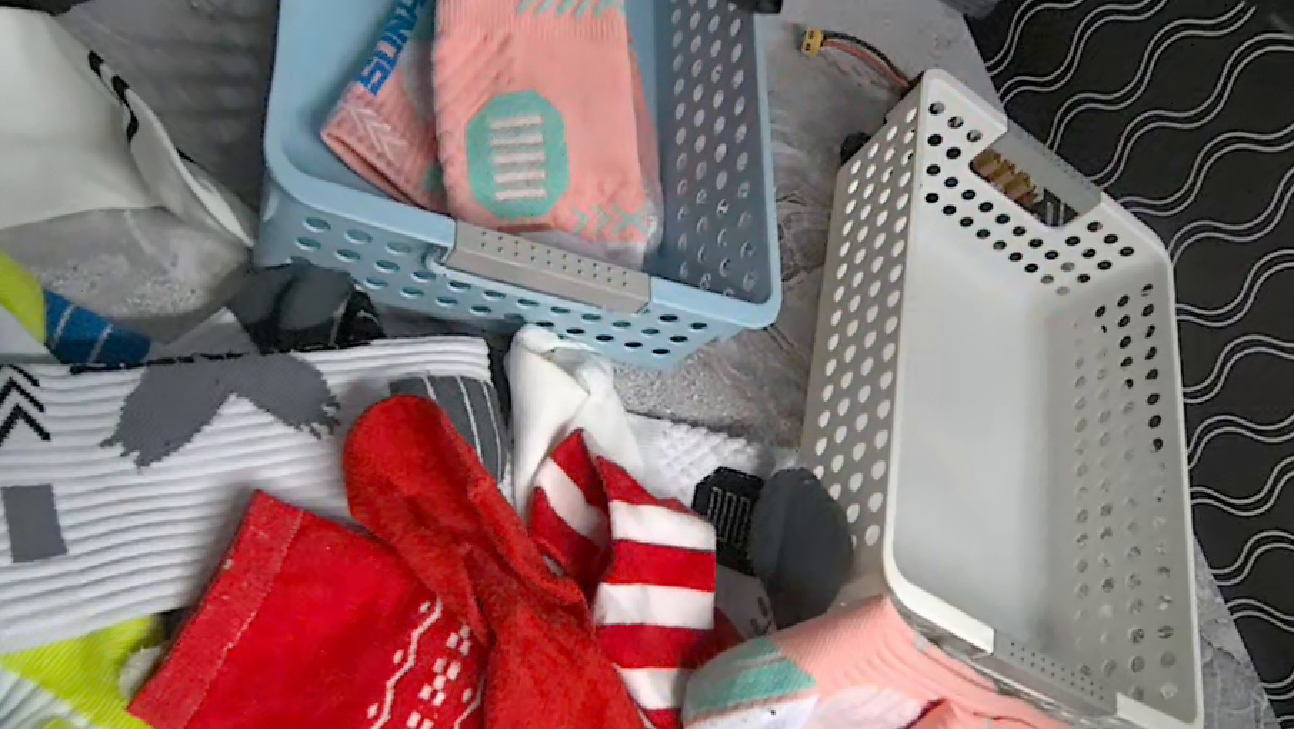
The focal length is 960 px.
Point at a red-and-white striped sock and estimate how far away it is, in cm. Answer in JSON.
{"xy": [630, 542], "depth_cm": 36.4}
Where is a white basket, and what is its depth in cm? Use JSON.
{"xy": [993, 440], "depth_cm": 57.9}
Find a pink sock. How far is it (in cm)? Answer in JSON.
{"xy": [536, 53], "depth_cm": 41.0}
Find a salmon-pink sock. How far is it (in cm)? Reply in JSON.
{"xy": [811, 691], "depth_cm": 36.0}
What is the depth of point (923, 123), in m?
0.502
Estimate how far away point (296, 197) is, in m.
0.310
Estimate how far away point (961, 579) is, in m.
0.529
